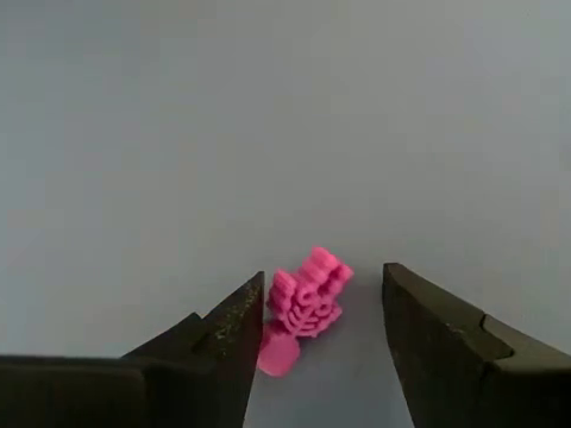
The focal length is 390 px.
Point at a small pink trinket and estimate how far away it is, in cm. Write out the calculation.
Position in the image: (303, 293)
Endpoints: (283, 375), (321, 247)
Size in the image = √((321 − 283)² + (375 − 247)²) = 134 px
Physical size ≈ 3.4 cm
Distance from the camera = focal length × physical size / size in the image = 390 × 3.4 / 134 = 9.9 cm
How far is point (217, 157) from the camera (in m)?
0.12
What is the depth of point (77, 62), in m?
0.14
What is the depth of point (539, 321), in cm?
9.9
